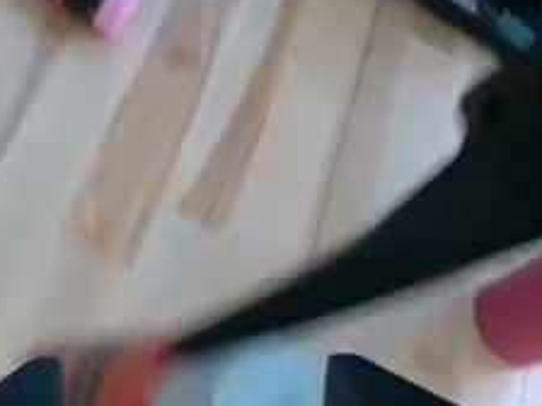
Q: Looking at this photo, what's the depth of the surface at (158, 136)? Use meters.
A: 0.459
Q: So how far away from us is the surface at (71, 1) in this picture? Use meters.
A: 0.449
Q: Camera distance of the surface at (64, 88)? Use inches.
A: 17.2
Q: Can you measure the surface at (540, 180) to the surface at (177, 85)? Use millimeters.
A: 379
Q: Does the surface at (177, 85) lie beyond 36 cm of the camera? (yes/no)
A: Yes.
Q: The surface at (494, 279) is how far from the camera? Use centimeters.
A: 54.6
